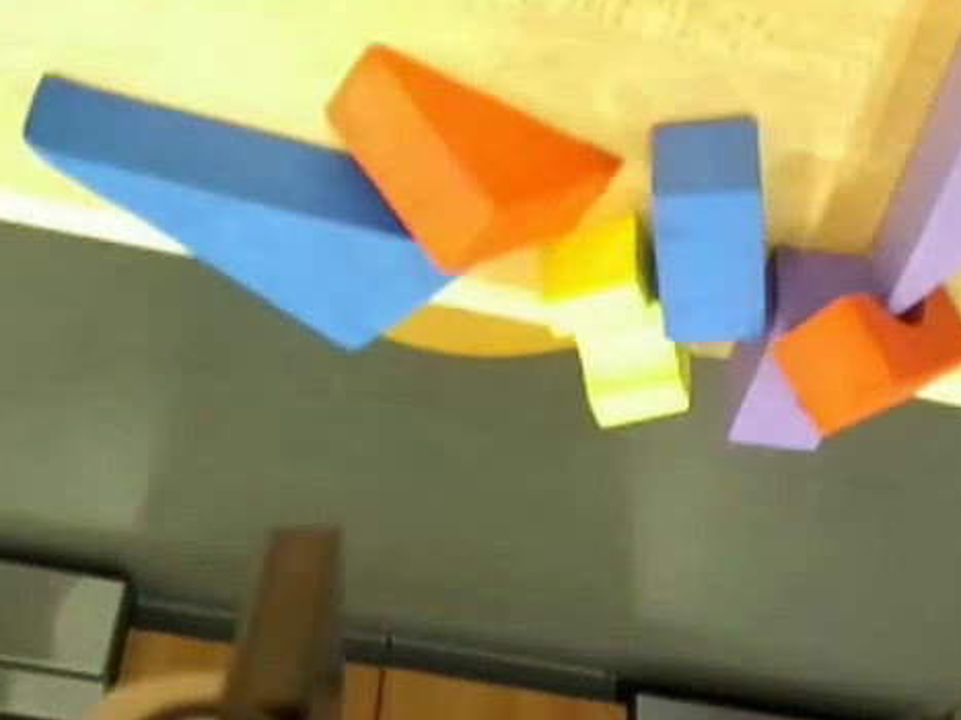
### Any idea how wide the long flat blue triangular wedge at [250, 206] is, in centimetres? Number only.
5.1

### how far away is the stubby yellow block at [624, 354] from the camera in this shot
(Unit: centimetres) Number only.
56.2

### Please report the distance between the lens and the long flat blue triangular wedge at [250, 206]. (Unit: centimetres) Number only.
51.3

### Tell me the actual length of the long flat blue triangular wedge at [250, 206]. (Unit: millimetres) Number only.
146

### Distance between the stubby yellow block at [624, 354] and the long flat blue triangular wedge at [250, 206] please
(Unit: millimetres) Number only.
149

